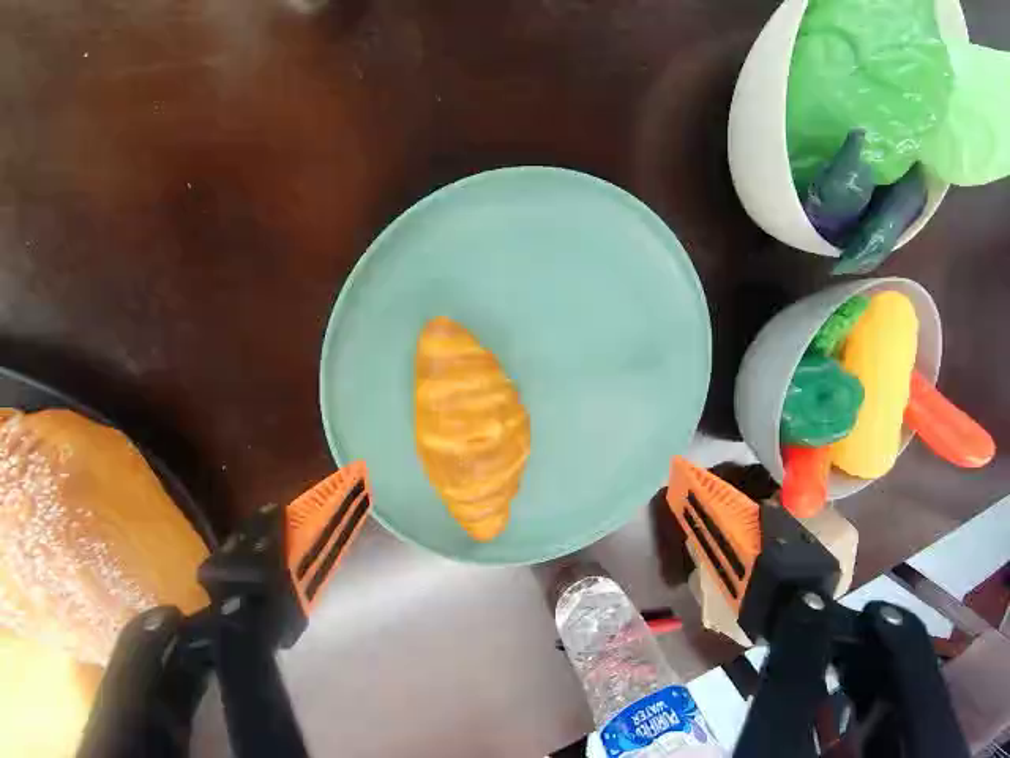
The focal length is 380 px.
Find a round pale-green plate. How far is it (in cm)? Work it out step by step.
Pixel: (608, 316)
Edges: (515, 168), (515, 564)
Size in pixels = 564 - 168 = 396 px
True size: about 24.8 cm
Depth = focal length * true size / size in pixels = 380 * 24.8 / 396 = 23.8 cm
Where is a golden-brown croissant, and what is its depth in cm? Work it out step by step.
Pixel: (472, 428)
Edges: (415, 428), (529, 428)
Size in pixels = 529 - 415 = 114 px
True size: about 6.3 cm
Depth = focal length * true size / size in pixels = 380 * 6.3 / 114 = 21.0 cm
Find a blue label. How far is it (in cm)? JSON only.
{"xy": [649, 725], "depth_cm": 21.2}
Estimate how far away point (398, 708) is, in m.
0.29
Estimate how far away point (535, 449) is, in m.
0.26
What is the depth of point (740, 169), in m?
0.22
